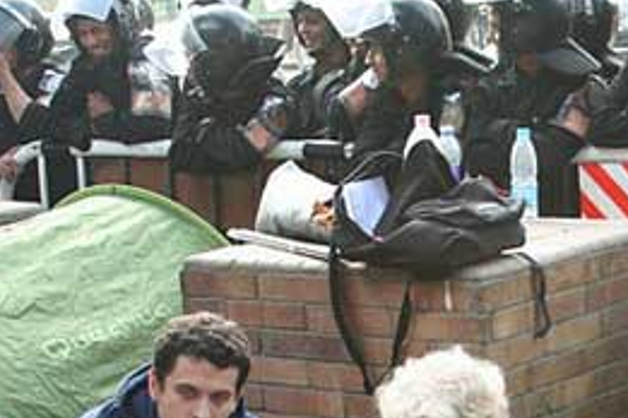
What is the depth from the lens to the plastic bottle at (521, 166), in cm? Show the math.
Edge pixels: (522, 127), (526, 215)
Real size across the view ~ 38.8 cm
Apparent size = sqrt((526 - 522)**2 + (215 - 127)**2) = 88 px
Focal length ~ 2030 px
Depth = focal length * real size / apparent size = 2030 * 38.8 / 88 = 895.0 cm
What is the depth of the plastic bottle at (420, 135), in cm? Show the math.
Edge pixels: (429, 114), (403, 157)
Real size across the view ~ 16.0 cm
Apparent size = sqrt((429 - 403)**2 + (157 - 114)**2) = 50 px
Depth = focal length * real size / apparent size = 2030 * 16.0 / 50 = 649.6 cm
